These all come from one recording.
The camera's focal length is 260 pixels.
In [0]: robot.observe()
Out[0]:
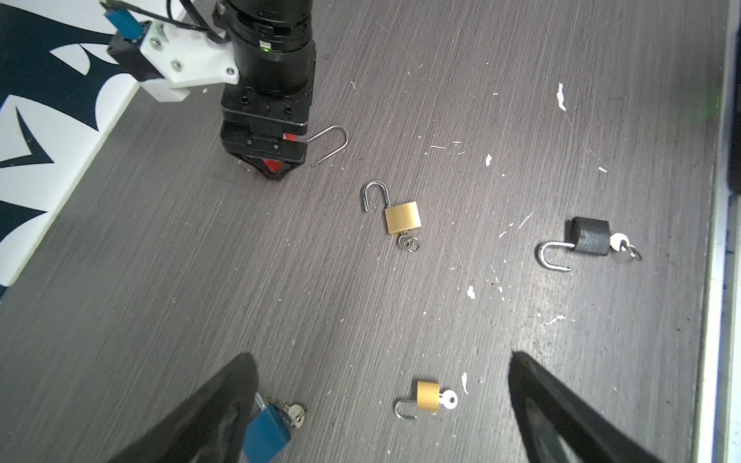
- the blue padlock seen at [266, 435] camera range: 23.3 cm
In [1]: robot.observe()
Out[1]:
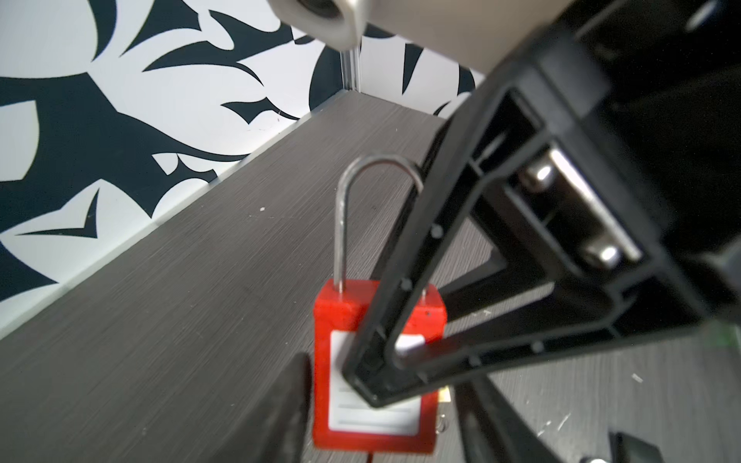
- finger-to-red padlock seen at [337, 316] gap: 3.4 cm
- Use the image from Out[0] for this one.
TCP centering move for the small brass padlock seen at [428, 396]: 4.5 cm to the right and 14.6 cm down
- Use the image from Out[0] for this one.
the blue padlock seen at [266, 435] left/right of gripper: Left
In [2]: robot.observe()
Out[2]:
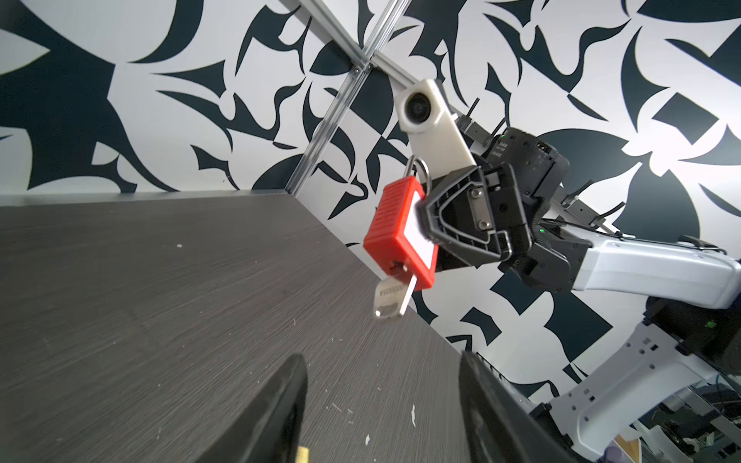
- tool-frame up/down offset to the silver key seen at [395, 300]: 0.8 cm up
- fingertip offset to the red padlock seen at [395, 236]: 0.8 cm to the right, 3.3 cm up and 3.4 cm forward
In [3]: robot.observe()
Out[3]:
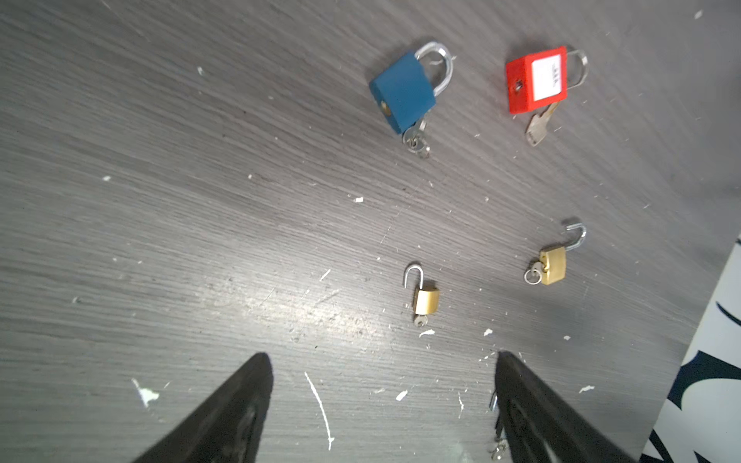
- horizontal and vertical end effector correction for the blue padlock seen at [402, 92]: 1.7 cm to the right and 8.2 cm up
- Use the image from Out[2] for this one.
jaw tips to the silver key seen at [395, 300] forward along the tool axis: 2.6 cm
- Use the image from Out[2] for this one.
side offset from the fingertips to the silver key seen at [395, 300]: 0.8 cm to the right
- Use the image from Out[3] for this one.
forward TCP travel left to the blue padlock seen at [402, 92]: 13.1 cm
